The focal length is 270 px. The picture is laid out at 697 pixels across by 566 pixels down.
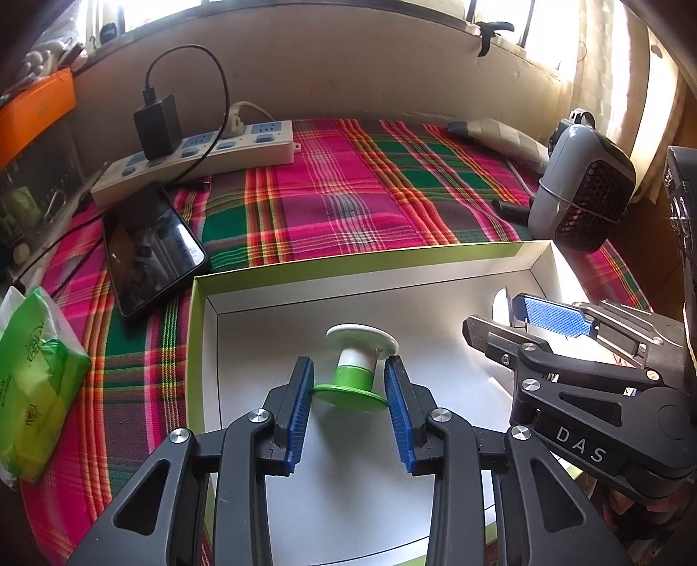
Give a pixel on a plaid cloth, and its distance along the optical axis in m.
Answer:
(349, 209), 0.207 m

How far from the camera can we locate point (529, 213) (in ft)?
0.744

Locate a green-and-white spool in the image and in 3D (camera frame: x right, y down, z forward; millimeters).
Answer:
(357, 370), at (4, 30, 106)

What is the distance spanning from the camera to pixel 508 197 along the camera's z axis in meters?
0.263

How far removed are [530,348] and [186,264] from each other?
20.0 centimetres

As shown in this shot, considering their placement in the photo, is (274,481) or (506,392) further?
(506,392)

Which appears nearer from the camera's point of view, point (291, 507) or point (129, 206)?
point (291, 507)

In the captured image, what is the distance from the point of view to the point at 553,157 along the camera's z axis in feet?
0.520

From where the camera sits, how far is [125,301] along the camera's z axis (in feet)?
0.440

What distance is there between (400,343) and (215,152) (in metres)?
0.245

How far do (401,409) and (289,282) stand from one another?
85 mm

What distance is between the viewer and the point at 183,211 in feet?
0.655

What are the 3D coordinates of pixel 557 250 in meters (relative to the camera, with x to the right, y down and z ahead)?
(0.160, -0.034, 0.156)

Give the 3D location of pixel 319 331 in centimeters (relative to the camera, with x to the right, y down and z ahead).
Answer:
(-1.5, 2.0, 14.5)

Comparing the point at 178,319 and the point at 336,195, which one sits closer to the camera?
the point at 178,319

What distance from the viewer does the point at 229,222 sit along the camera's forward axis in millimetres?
191

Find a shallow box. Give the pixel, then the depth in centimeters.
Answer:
(305, 270), 13.2 centimeters

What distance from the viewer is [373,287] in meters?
0.157

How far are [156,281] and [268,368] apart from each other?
0.099 m

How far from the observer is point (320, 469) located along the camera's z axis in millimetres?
105
